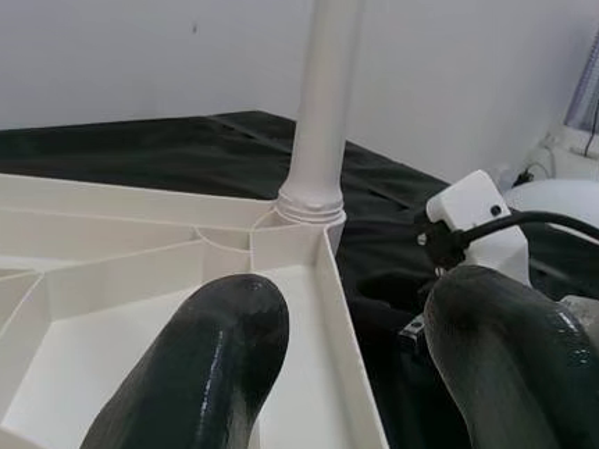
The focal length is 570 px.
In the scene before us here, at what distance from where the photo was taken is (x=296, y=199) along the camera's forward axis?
0.385 m

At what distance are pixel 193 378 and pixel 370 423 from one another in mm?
146

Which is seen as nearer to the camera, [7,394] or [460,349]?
[460,349]

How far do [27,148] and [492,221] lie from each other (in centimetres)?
42.0

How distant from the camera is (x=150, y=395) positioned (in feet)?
0.201

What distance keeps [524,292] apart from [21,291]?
217mm

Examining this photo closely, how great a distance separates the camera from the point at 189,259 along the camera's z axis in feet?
0.985

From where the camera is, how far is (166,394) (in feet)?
0.200

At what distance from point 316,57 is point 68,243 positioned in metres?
0.198

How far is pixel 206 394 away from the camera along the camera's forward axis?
0.061m

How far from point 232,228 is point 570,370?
286 millimetres

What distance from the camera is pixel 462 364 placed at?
0.086 meters

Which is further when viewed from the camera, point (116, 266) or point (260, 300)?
point (116, 266)

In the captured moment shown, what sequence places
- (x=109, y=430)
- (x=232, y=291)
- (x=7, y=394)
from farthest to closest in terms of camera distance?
(x=7, y=394)
(x=232, y=291)
(x=109, y=430)

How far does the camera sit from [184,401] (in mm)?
60

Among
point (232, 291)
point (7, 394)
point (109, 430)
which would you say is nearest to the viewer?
point (109, 430)

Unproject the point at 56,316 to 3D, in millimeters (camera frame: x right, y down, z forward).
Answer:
(-108, 41, 250)

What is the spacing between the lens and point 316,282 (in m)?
0.342

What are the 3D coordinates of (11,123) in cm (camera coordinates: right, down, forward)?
(-27.1, -9.5, 54.1)

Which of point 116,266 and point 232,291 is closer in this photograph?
point 232,291

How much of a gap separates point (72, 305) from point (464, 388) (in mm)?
212

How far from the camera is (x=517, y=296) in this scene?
0.262ft

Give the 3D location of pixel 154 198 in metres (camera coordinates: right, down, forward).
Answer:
(-0.086, -0.015, 0.339)
